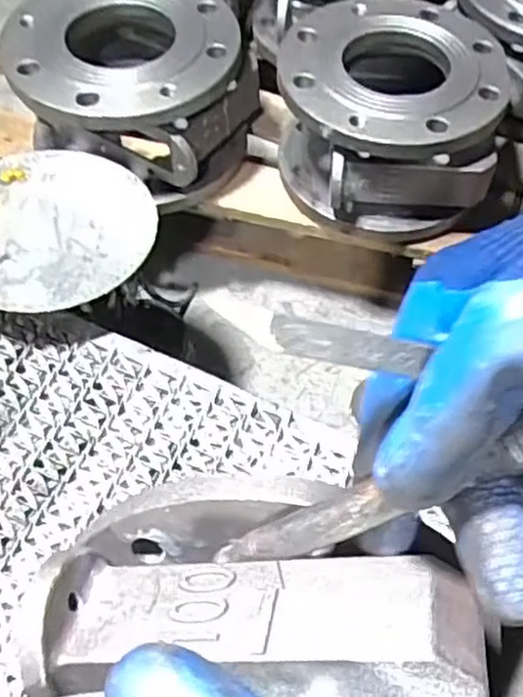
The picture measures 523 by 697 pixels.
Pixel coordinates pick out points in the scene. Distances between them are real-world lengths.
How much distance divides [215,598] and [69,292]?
34.0 centimetres

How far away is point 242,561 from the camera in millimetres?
254

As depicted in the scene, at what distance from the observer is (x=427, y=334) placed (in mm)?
209

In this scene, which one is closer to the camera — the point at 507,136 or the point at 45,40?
the point at 45,40

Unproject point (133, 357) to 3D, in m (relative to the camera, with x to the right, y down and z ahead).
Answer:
(-0.096, 0.008, 0.546)

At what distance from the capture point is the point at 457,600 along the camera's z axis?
0.219 meters

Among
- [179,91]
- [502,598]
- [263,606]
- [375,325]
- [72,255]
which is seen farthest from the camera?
[375,325]

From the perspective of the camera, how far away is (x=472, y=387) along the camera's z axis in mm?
173

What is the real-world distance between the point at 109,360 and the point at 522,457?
403 millimetres

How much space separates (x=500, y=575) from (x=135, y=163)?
60.8 cm

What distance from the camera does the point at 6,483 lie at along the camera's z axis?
492 mm

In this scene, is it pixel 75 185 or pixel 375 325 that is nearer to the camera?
pixel 75 185

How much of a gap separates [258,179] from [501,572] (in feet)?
2.026

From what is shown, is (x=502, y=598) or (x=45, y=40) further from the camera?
(x=45, y=40)

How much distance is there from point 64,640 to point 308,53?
58.7cm

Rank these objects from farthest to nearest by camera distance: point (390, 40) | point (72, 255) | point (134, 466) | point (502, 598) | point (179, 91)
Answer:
point (390, 40)
point (179, 91)
point (72, 255)
point (134, 466)
point (502, 598)

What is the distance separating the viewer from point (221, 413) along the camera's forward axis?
517 millimetres

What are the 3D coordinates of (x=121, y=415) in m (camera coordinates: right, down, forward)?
(-0.101, 0.050, 0.521)

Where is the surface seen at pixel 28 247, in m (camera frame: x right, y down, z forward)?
(-0.171, -0.073, 0.553)

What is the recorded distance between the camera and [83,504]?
48.1 centimetres

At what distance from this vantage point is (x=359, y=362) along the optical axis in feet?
0.672

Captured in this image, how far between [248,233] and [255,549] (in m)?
0.629

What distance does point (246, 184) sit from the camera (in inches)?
29.47
